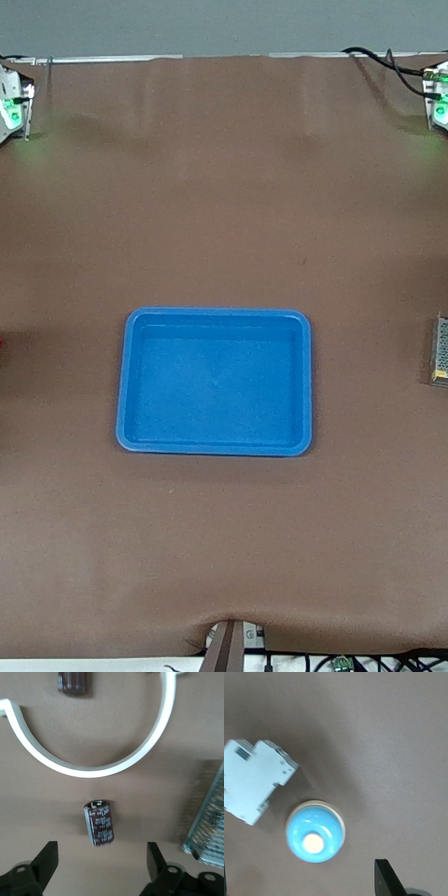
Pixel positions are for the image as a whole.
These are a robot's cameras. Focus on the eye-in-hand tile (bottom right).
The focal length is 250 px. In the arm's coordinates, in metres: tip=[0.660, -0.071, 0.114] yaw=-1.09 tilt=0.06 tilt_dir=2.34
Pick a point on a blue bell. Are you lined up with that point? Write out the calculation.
Blue bell: at (315, 832)
Where the gripper would land: (309, 821)
Error right in the picture ~ 0.007 m
Error up in the picture ~ -0.009 m
Picture right, in the arm's axes = (cos(yaw), sin(yaw)) = (cos(-1.09), sin(-1.09)) = (0.462, -0.887)
Picture up, in the arm's axes = (-sin(yaw), cos(yaw)) = (0.887, 0.462)
Move = error right * picture right + error up * picture up = 0.007 * (0.462, -0.887) + (-0.009) * (0.887, 0.462) = (-0.005, -0.010) m
New position = tip + move = (0.660, -0.071) + (-0.005, -0.010) = (0.655, -0.081) m
Length of the move = sqrt((-0.005)**2 + (-0.010)**2) = 0.011 m
Lined up (within 0.02 m)? 0.011 < 0.02, so yes
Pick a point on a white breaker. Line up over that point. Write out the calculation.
White breaker: at (251, 779)
Where the gripper would land: (309, 821)
Error right in the picture ~ -0.055 m
Error up in the picture ~ 0.042 m
Picture right, in the arm's axes = (cos(yaw), sin(yaw)) = (cos(-1.09), sin(-1.09)) = (0.462, -0.887)
Picture up, in the arm's axes = (-sin(yaw), cos(yaw)) = (0.887, 0.462)
Move = error right * picture right + error up * picture up = -0.055 * (0.462, -0.887) + 0.042 * (0.887, 0.462) = (0.012, 0.068) m
New position = tip + move = (0.660, -0.071) + (0.012, 0.068) = (0.672, -0.003) m
Length of the move = sqrt(0.012**2 + 0.068**2) = 0.069 m
Lined up before moving (within 0.02 m)? 0.069 >= 0.02, so no
